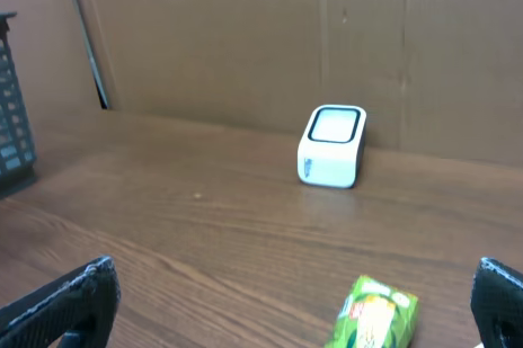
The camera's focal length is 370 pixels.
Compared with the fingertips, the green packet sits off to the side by six centimetres to the right.
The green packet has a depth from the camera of twenty-eight centimetres.
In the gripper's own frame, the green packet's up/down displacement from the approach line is seventeen centimetres down.
